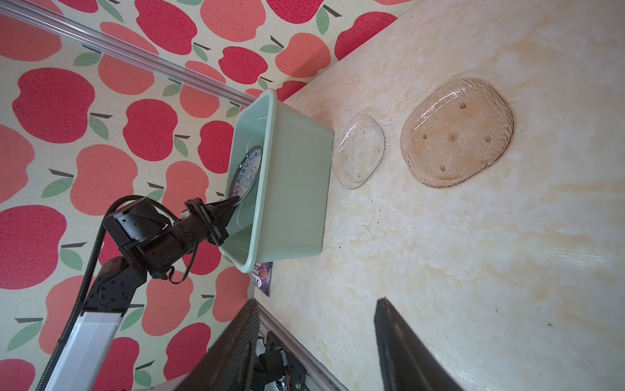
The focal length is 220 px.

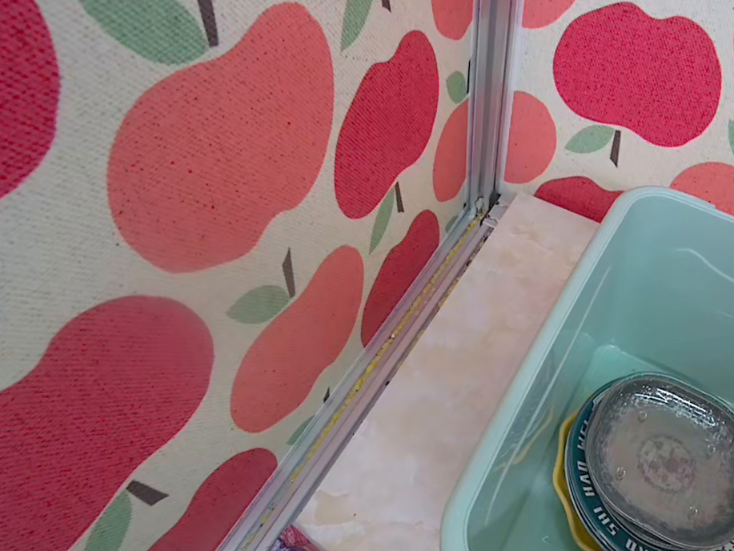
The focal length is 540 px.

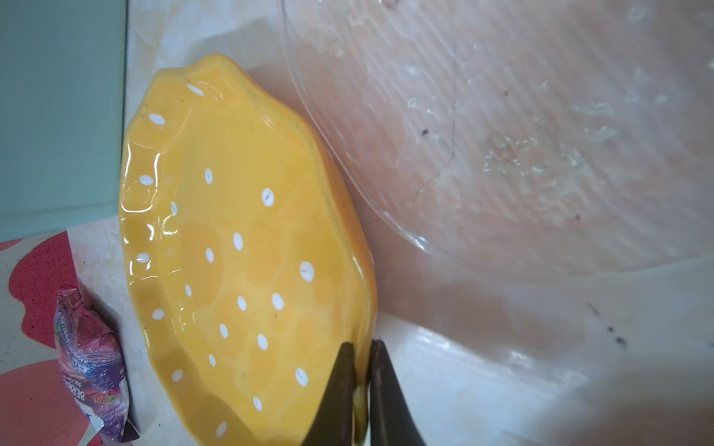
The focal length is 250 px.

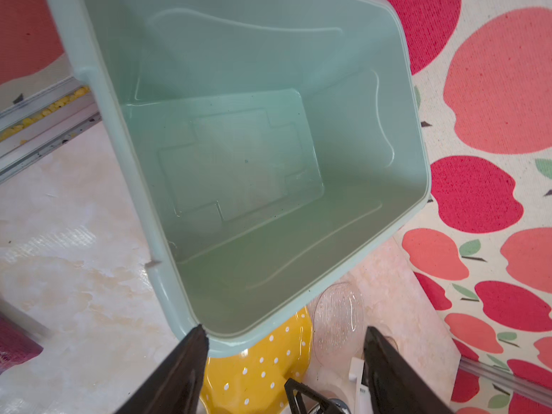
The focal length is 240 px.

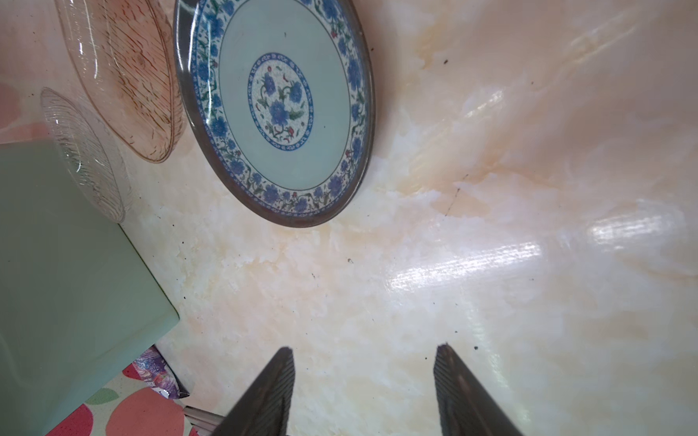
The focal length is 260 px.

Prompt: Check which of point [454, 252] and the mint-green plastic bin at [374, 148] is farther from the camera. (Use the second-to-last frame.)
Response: point [454, 252]

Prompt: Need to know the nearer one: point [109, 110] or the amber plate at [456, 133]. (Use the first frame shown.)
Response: amber plate at [456, 133]

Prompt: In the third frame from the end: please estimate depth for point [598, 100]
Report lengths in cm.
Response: 6.7

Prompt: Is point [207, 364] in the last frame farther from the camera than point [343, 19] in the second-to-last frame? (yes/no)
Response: yes

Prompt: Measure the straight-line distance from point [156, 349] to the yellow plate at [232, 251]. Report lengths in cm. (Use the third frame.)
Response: 10.1

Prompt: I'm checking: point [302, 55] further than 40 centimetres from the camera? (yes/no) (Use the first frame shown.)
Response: yes

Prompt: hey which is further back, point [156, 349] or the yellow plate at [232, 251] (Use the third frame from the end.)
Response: point [156, 349]

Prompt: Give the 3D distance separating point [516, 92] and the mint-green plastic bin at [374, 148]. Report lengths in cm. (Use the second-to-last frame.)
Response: 18.5

